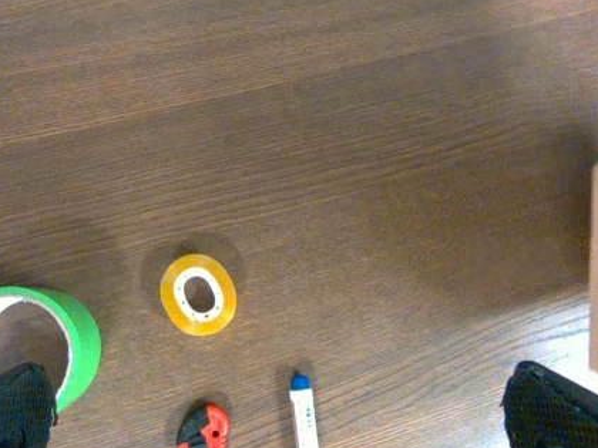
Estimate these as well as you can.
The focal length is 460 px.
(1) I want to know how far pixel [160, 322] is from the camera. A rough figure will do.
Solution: 34 centimetres
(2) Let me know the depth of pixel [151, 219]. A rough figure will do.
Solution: 35 centimetres
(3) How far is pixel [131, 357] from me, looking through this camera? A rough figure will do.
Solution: 33 centimetres
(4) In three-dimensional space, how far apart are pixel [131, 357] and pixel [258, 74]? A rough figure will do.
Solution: 24 centimetres
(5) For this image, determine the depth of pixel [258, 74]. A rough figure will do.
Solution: 38 centimetres
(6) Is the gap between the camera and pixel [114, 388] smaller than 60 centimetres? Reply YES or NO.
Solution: YES
